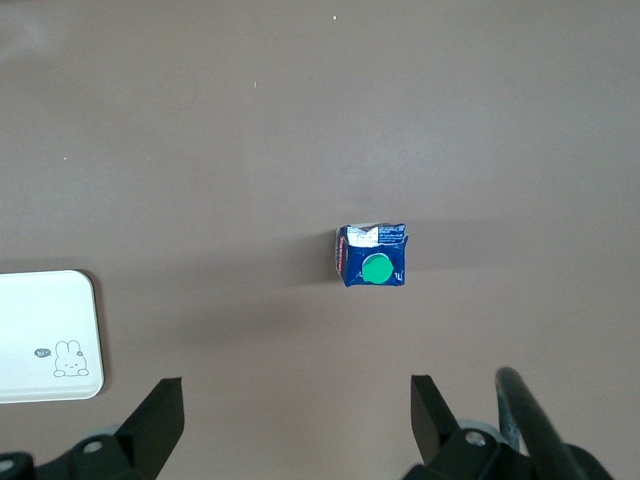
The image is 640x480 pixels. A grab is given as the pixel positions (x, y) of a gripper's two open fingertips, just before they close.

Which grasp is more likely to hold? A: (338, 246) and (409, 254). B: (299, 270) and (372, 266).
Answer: A

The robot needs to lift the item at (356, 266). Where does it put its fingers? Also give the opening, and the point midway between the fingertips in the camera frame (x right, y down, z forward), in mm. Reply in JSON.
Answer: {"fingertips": [[337, 253], [412, 253]], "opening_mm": 86, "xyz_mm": [60, 14, 446]}

